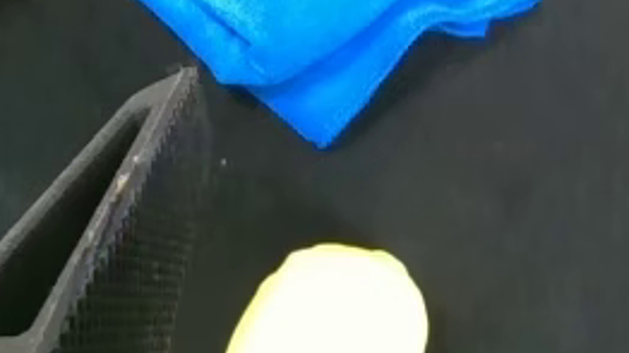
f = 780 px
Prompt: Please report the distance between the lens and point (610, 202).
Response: That's 32.0cm.

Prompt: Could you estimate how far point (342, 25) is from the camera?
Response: Around 28.6cm.

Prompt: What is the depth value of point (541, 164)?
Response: Maybe 32.0cm.

